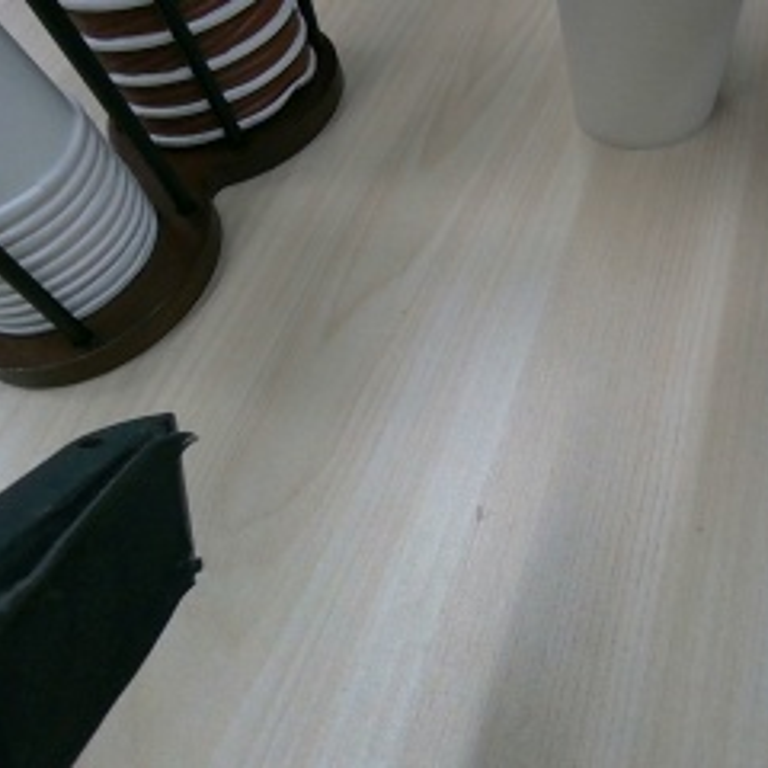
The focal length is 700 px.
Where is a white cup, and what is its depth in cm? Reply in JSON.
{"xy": [641, 72], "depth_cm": 23.1}
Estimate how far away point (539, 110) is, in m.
0.282
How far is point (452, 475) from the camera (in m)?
0.200
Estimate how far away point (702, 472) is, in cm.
18.8
